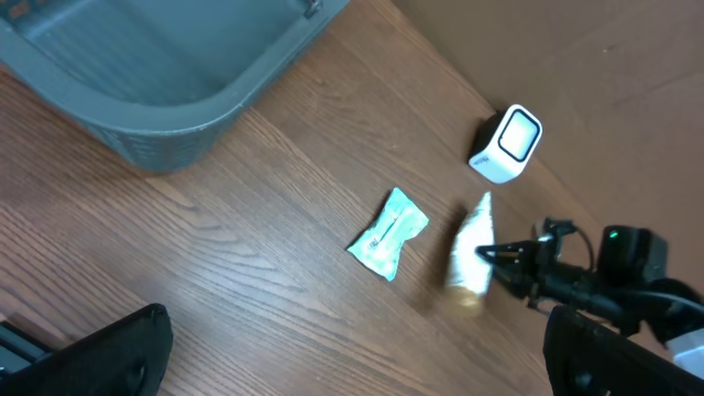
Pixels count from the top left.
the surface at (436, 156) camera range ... 0.66 m.
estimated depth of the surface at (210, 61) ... 0.51 m.
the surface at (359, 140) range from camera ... 0.59 m.
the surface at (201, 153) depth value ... 0.45 m.
